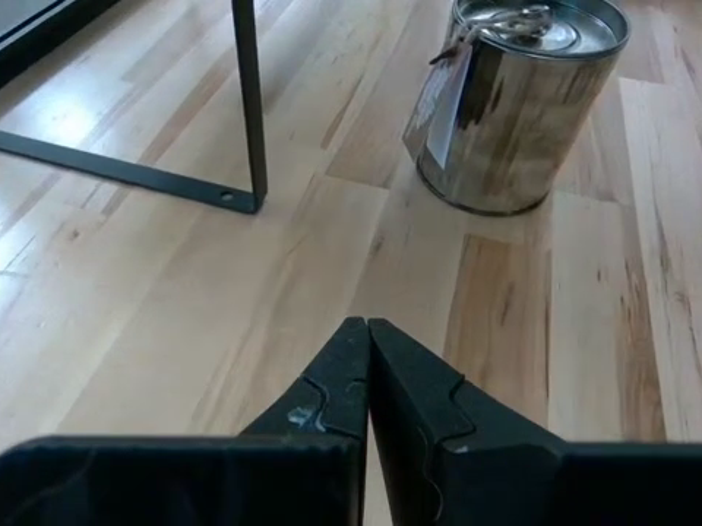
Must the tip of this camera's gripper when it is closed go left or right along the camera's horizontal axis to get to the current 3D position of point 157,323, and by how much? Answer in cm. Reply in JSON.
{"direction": "left", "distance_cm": 8.9}

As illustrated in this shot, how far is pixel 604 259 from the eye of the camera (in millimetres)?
245

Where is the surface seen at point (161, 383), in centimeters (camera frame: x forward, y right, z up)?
(18.6, -7.7, -4.9)

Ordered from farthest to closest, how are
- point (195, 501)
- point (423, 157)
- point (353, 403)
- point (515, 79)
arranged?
point (423, 157), point (515, 79), point (353, 403), point (195, 501)

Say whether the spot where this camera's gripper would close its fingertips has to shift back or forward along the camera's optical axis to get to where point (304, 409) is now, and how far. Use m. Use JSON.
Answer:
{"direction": "back", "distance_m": 0.045}

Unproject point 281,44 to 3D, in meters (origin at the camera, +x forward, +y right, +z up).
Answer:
(0.367, -0.055, 0.171)

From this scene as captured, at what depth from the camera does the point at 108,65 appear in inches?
13.23

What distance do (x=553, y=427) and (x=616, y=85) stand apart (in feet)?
0.911

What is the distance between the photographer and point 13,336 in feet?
0.638

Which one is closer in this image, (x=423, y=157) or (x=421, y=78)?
(x=423, y=157)

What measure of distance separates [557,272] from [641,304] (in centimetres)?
3.9

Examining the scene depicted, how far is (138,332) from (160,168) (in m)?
0.110

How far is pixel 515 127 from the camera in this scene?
220 mm

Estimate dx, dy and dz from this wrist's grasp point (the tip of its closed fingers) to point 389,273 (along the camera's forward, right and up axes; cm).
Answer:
(12.0, 1.5, 1.5)

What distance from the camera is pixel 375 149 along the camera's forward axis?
29.0 cm

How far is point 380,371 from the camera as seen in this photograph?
0.279 feet

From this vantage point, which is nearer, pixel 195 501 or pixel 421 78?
pixel 195 501

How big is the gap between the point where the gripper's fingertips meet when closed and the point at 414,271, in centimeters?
12.6

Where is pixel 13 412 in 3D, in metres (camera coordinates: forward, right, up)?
(0.174, -0.131, -0.058)

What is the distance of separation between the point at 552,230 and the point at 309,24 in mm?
266

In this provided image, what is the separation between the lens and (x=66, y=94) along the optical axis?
31.0 cm

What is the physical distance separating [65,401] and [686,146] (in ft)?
1.221

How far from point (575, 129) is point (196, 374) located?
0.203m

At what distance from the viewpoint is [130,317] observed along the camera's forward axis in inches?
8.04

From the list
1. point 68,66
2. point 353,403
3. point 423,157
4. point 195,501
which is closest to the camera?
point 195,501

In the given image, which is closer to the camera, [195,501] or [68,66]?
[195,501]

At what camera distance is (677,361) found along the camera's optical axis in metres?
0.209
